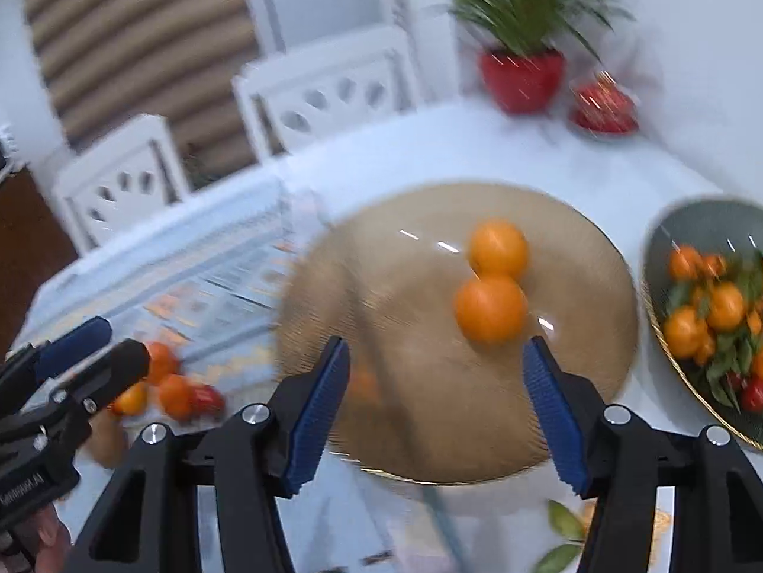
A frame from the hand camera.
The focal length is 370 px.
### The orange at column 491, row 306 is where the green bowl at column 724, row 226 has to end up. Which way does it move, left or right?
[A] left
[B] right
[A]

### Is the measured width of the orange at column 491, row 306 below 100 millimetres?
[A] Yes
[B] No
[A]

